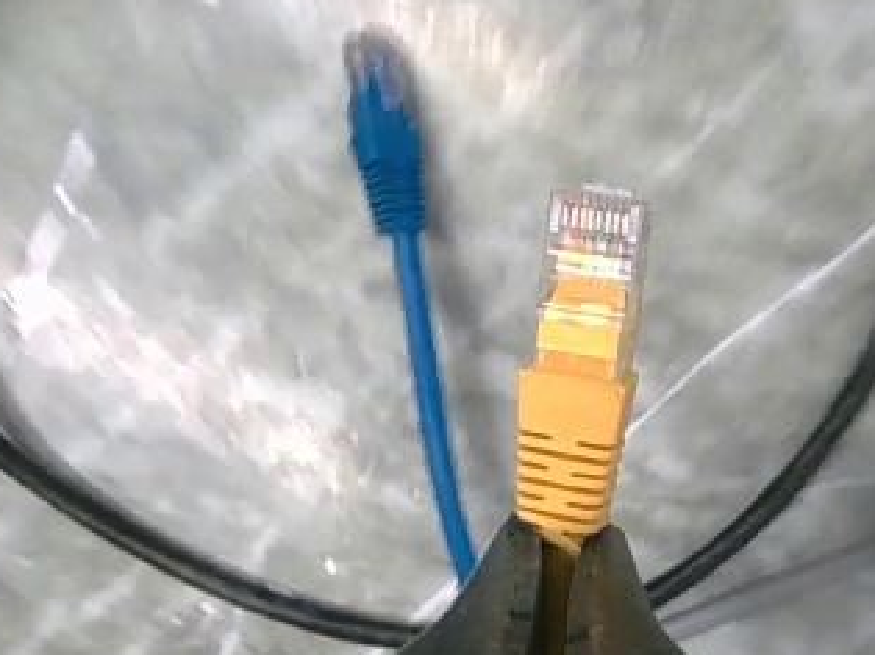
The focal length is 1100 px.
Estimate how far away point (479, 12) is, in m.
0.242
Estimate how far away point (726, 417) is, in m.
0.252
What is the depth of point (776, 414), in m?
0.252
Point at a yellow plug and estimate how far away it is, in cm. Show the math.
Location: (576, 387)
Endpoints: (551, 539), (610, 191)
Size in the image = √((610 − 551)² + (539 − 191)²) = 353 px
Physical size ≈ 4.3 cm
Distance = focal length × physical size / size in the image = 1100 × 4.3 / 353 = 13.4 cm
